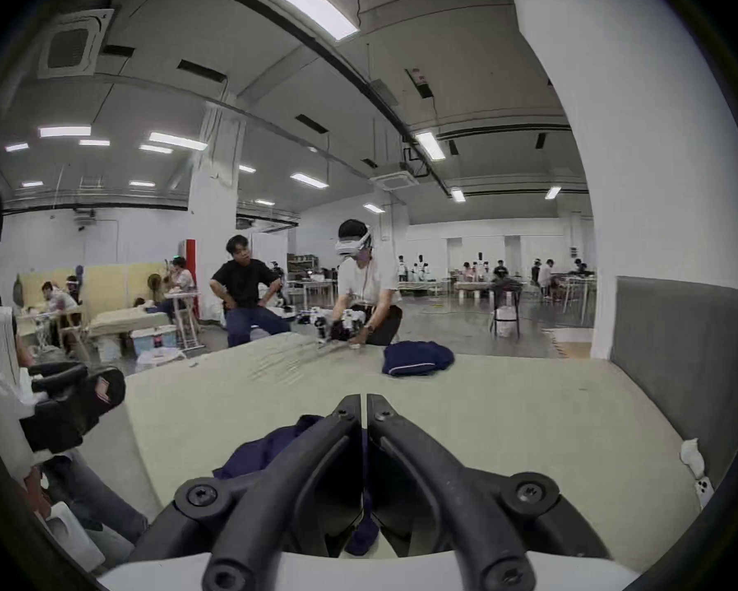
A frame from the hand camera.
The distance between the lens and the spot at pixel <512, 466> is 0.34 m.
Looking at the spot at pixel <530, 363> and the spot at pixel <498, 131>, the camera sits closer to the spot at pixel <530, 363>.
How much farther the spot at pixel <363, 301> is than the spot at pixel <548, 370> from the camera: 0.87 m.
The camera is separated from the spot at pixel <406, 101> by 4.64 m.
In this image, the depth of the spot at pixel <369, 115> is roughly 5.23 m.
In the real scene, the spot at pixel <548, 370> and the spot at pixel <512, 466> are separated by 0.59 m, point to point.
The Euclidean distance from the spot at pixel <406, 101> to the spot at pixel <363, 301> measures 5.96 m.
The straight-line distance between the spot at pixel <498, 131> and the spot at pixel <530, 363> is 4.85 m.
